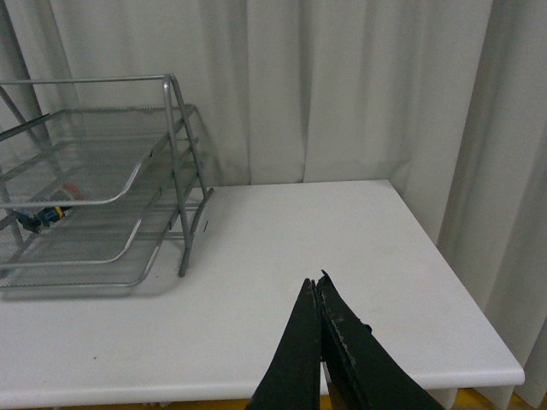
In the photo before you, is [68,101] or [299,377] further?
[68,101]

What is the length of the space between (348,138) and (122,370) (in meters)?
0.57

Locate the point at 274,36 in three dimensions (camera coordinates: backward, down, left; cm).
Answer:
(-58.7, -30.0, -0.2)

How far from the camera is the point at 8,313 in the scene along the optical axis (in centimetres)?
44.9

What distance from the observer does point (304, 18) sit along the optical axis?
1.939 ft

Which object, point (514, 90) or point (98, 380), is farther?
point (514, 90)

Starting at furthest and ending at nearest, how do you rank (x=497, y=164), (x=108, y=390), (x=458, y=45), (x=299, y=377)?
(x=497, y=164) → (x=458, y=45) → (x=108, y=390) → (x=299, y=377)

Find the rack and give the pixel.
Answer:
(94,184)

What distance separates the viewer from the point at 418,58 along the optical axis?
62.7 centimetres

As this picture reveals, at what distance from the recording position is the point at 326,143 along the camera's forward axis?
709 millimetres

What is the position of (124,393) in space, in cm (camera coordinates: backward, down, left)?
(-35.0, 19.2, 15.5)

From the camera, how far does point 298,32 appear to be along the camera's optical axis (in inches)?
23.56

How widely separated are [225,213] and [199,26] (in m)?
0.33

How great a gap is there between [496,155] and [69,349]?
2.548 ft

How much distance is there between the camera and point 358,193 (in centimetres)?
72.2

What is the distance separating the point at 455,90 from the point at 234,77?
1.300 ft

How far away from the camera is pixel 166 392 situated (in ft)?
1.15

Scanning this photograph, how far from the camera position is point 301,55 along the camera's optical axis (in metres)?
0.62
